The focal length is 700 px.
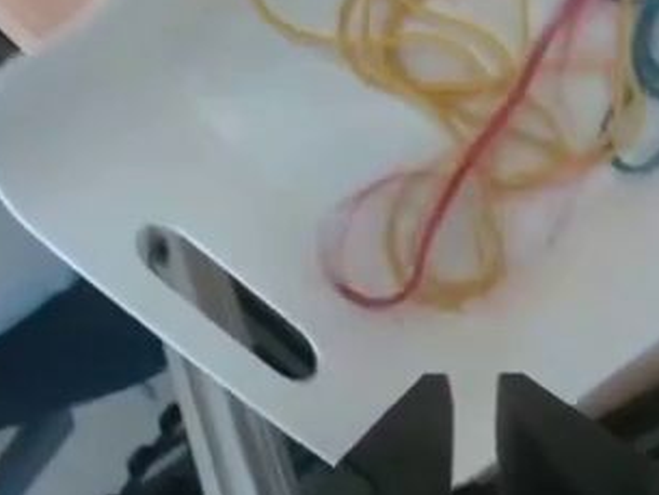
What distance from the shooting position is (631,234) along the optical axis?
19.0cm

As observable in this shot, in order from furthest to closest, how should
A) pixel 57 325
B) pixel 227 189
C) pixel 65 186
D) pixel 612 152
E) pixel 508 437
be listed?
pixel 57 325 → pixel 227 189 → pixel 612 152 → pixel 65 186 → pixel 508 437

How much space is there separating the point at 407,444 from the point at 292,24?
16.0 centimetres

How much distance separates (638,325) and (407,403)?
9.2 centimetres

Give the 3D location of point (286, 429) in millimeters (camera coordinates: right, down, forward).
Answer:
(-11, 47, 180)

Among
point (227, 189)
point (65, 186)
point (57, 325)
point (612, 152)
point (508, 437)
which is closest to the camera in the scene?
point (508, 437)

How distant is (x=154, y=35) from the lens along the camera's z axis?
0.678 ft

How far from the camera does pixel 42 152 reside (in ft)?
0.555

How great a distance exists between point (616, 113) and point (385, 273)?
8.8cm

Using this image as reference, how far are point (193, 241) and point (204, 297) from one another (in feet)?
0.057

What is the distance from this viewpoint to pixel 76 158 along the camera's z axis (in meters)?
0.178

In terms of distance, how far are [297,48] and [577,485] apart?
17.1 cm

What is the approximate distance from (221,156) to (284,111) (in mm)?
24

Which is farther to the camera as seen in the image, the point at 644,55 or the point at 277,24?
the point at 277,24

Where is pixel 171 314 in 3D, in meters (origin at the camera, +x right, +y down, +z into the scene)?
(-0.038, 0.017, 0.178)

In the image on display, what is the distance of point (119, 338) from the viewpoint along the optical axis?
63.5 centimetres

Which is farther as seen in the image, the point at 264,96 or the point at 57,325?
the point at 57,325

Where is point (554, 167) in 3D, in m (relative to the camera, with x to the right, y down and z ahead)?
(0.067, -0.024, 0.204)

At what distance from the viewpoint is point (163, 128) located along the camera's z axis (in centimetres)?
20.8

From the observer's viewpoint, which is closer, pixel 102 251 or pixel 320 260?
pixel 102 251

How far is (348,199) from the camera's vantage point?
227mm

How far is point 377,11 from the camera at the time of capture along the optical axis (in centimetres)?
20.1

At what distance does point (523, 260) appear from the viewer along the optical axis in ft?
0.717
